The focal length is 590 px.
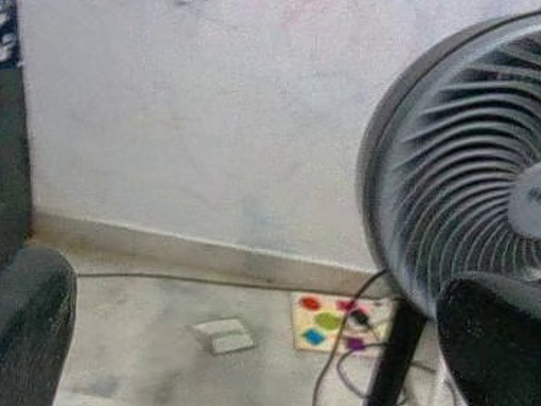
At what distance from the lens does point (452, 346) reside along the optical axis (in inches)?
4.04

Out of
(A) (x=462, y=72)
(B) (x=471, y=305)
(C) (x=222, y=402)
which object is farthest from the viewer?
(C) (x=222, y=402)

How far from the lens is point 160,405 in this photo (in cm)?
104.7

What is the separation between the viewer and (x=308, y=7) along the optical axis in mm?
1180

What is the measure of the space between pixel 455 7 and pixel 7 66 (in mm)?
826

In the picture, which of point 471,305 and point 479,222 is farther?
point 479,222

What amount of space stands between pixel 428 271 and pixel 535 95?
0.502ft

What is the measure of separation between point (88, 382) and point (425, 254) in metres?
0.805

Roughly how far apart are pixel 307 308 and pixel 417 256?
890mm

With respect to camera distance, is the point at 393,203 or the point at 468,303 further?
the point at 393,203

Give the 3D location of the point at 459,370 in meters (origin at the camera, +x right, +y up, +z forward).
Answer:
(0.032, -0.029, 0.100)

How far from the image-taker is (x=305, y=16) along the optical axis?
1.187 metres

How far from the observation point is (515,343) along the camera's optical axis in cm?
8.3

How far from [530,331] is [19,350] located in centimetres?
6.7

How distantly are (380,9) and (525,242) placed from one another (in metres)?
0.797

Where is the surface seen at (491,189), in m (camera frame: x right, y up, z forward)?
(0.167, 0.009, 0.463)

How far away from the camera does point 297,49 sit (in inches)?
47.82

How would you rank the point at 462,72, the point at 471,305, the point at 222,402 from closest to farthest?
the point at 471,305
the point at 462,72
the point at 222,402

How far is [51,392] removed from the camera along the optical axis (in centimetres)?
8.6

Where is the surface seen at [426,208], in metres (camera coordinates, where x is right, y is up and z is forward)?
(0.121, -0.005, 0.472)

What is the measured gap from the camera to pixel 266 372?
116.6 cm

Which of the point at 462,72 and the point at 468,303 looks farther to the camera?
the point at 462,72

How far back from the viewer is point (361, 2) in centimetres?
116.7
